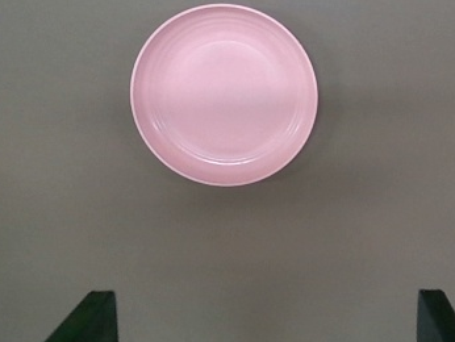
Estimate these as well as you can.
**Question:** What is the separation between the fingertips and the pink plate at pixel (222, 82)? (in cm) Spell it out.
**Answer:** forty-one centimetres

